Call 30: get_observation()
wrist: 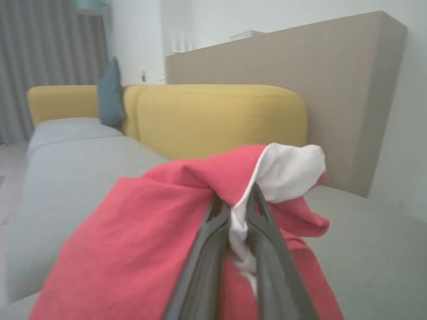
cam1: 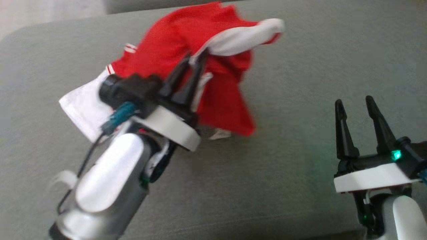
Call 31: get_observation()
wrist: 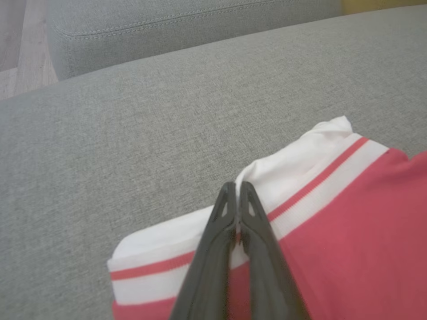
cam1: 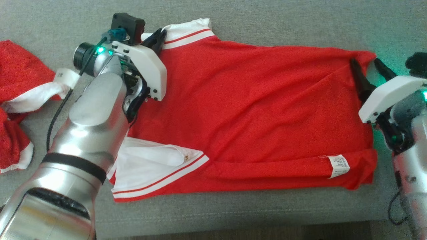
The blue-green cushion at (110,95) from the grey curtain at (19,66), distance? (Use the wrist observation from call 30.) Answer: My estimate is 6.6ft.
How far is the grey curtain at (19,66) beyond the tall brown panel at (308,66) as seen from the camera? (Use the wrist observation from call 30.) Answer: 6.6ft, approximately.
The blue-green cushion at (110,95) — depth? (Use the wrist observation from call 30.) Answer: 5.6ft or so.
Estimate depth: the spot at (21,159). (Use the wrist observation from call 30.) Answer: It's about 7.3ft away.
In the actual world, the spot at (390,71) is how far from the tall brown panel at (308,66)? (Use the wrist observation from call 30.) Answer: The distance is about 0.9ft.
